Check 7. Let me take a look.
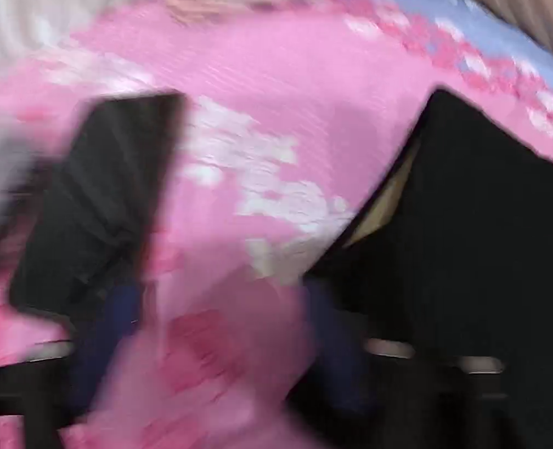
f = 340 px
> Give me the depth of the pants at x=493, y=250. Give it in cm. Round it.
15 cm.
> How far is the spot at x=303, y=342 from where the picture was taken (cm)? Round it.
13 cm.
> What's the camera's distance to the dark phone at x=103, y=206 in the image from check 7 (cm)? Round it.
16 cm.
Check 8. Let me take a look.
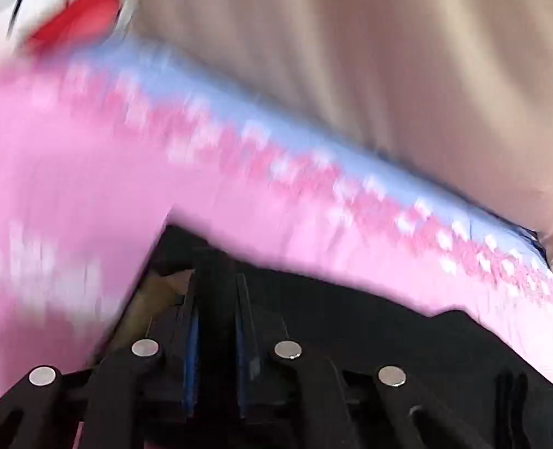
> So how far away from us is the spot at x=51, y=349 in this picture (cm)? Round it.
16 cm.
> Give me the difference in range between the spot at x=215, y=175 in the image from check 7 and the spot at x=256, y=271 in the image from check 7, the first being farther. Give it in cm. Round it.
3 cm.
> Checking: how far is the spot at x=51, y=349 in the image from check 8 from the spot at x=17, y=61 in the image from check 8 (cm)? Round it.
40 cm.
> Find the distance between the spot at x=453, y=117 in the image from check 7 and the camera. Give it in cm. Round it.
16 cm.
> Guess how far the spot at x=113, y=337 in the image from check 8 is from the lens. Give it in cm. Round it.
19 cm.
